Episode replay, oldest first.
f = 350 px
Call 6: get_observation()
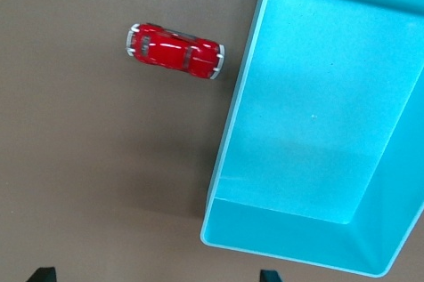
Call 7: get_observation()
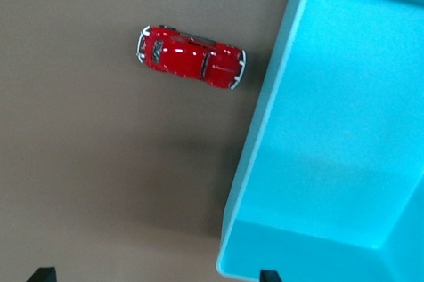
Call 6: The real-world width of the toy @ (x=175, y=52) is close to 42 mm.
